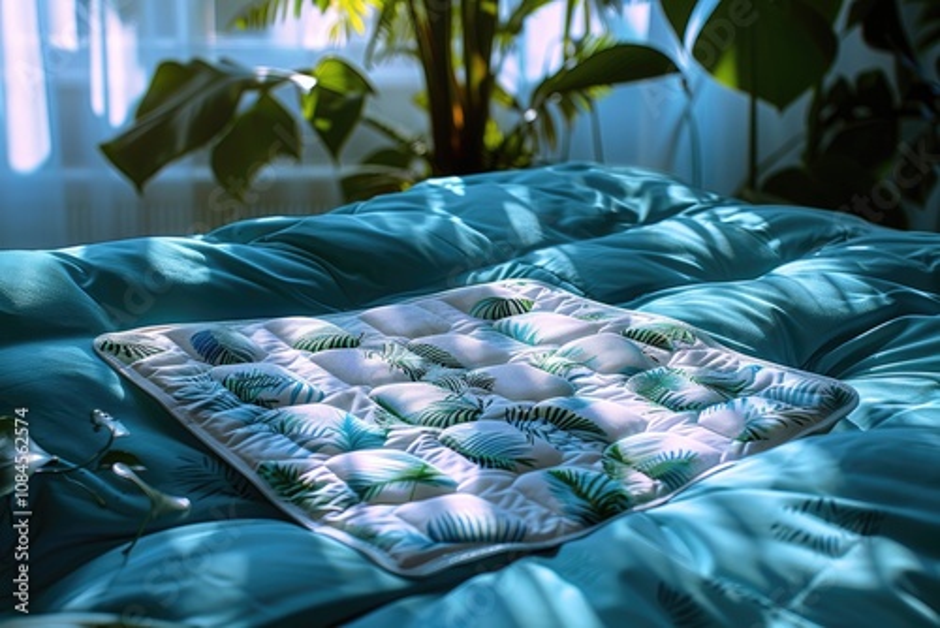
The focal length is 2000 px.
In camera coordinates, the white quilted mat has a depth of 2.19 meters.
Weighing the spot at (391, 506) against the spot at (764, 245) for camera distance, the nearer is the spot at (391, 506).
The distance between the lens and the spot at (897, 519) is 1.91 meters.
The camera sees the spot at (783, 313) at a depth of 2.51 meters.
The estimated distance from the white quilted mat at pixel (469, 416) to the spot at (764, 245) is 0.79 meters.
